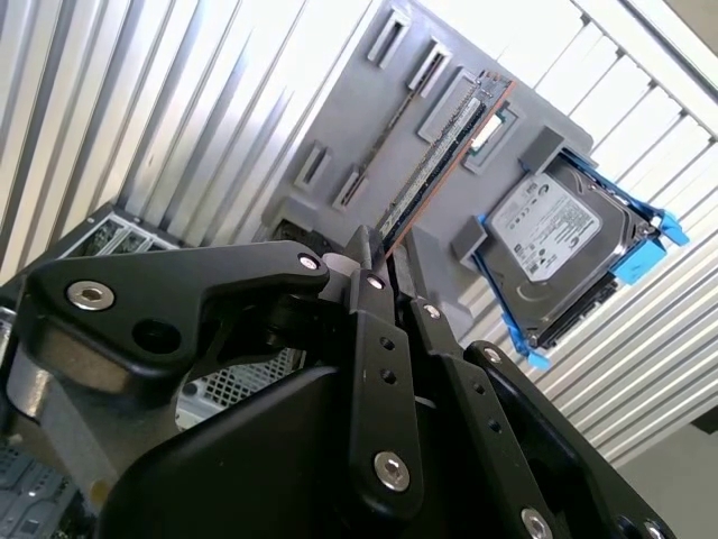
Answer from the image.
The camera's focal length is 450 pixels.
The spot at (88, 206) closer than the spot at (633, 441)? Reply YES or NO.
YES
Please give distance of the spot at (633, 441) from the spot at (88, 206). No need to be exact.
My estimate is 0.68 m.
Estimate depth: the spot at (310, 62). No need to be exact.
About 0.34 m.
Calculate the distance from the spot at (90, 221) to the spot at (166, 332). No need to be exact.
approx 0.35 m
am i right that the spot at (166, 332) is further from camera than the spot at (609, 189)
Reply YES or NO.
NO
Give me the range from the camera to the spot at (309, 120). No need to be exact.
Roughly 0.36 m.
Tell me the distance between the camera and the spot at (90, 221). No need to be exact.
I'd estimate 0.36 m.
